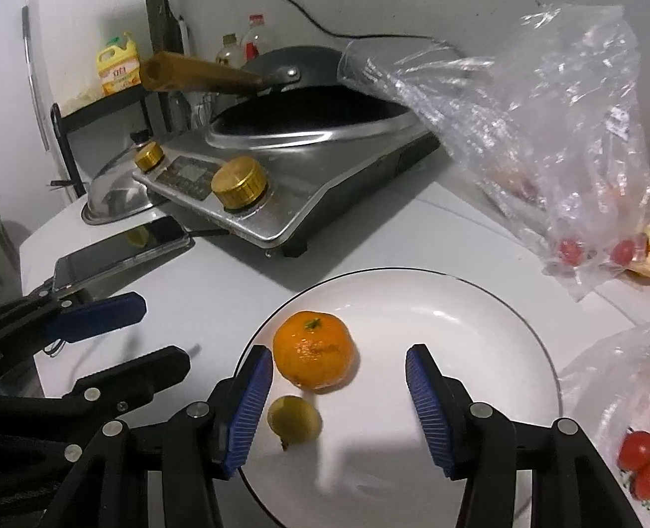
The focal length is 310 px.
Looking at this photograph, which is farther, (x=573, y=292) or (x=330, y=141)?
(x=330, y=141)

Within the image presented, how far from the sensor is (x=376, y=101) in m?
0.329

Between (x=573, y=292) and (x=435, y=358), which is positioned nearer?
(x=435, y=358)

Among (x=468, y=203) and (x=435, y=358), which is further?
(x=468, y=203)

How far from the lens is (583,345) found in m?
0.164

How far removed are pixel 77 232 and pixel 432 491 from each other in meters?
0.580

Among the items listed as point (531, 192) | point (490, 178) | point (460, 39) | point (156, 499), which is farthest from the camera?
point (460, 39)

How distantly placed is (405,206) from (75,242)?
0.490 m

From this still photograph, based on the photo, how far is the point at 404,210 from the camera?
0.320 m

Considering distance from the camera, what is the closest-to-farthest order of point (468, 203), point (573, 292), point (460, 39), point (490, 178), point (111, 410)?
point (111, 410)
point (573, 292)
point (490, 178)
point (468, 203)
point (460, 39)

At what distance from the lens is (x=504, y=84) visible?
18.6 centimetres

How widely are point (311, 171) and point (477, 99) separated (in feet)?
0.783

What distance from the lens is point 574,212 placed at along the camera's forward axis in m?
0.203

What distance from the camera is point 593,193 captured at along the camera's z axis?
0.186 meters

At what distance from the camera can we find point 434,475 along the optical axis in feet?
0.392

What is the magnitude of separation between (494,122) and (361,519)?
0.351 m

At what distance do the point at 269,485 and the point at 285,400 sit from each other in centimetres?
4.5

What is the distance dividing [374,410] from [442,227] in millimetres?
203

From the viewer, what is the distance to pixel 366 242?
11.12 inches

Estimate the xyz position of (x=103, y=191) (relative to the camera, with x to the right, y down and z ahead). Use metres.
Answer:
(-0.397, -0.131, 0.434)

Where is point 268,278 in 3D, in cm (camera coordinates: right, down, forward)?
(-4.9, 1.2, 25.9)

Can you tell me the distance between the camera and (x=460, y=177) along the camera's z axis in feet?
1.227

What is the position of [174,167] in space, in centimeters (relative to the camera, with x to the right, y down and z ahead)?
(-17.5, -11.2, 31.3)
